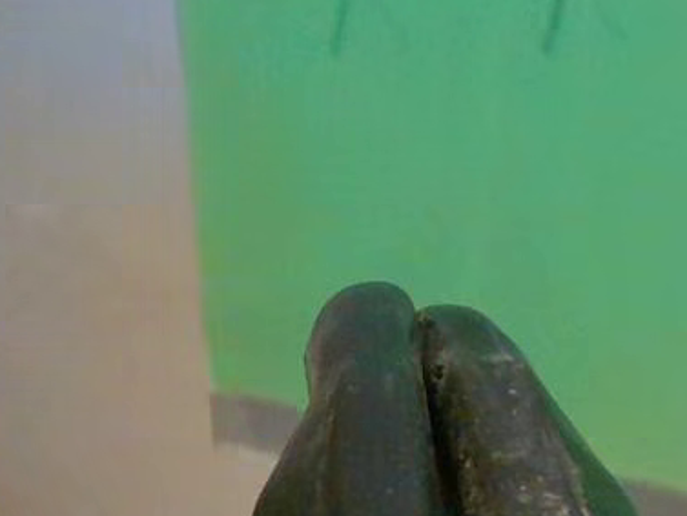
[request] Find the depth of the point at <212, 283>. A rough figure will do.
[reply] ~42 cm
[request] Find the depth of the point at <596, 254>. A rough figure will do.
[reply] ~34 cm
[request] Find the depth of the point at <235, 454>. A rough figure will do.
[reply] ~51 cm
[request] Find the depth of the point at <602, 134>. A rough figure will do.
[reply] ~31 cm
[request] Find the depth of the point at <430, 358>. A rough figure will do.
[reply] ~8 cm
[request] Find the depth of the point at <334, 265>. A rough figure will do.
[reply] ~38 cm
